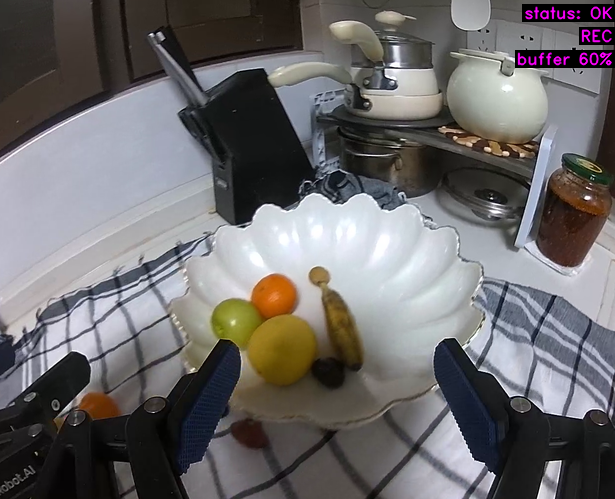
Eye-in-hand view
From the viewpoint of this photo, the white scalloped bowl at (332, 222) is 14.7 inches away.
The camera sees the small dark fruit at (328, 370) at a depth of 9.0 inches.
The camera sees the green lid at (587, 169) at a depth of 9.7 inches.
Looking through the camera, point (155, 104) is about 15.8 inches away.
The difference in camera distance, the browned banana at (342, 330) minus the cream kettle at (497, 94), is -2.0 inches.
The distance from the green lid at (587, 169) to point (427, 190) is 11.2 inches.
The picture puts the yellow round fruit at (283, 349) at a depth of 8.7 inches.
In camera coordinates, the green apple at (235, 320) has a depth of 10.0 inches.
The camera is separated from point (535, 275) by 12.5 inches.
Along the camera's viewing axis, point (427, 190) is 19.7 inches out.
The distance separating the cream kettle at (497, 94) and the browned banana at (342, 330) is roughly 13.8 inches.
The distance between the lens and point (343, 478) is 7.0 inches.
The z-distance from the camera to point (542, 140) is 10.0 inches.
